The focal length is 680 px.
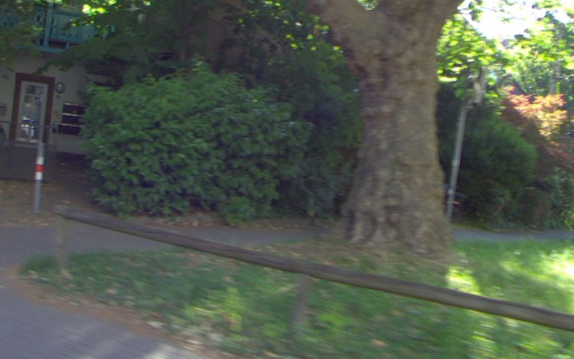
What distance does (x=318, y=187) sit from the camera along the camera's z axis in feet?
44.4

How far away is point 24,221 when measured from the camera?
8485 mm

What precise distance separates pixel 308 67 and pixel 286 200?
2860 millimetres

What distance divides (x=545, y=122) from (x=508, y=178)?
5.57 metres

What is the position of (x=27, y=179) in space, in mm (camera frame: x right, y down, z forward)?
(-4894, 13, 12409)

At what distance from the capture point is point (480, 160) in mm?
21837

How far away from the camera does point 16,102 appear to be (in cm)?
2127

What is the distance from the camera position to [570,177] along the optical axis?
29663 mm

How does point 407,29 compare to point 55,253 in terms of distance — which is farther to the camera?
point 407,29

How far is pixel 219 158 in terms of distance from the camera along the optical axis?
10.5 meters

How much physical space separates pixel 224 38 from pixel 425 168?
8377mm

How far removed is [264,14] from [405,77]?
672 cm

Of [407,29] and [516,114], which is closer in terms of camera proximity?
[407,29]

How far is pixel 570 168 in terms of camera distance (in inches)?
1014

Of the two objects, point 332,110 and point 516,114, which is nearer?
point 332,110

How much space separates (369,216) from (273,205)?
389 cm

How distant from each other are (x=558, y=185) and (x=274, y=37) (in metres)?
15.8

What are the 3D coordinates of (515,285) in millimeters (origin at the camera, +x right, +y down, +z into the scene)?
(2648, 1181, 8272)

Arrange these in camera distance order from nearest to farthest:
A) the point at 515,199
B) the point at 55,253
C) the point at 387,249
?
the point at 55,253 → the point at 387,249 → the point at 515,199

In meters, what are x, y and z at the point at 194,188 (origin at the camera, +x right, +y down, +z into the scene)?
(-1.45, 0.13, 10.54)

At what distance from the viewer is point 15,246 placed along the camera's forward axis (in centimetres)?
686

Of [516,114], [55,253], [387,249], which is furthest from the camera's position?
[516,114]

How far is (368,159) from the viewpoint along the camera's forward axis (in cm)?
1006
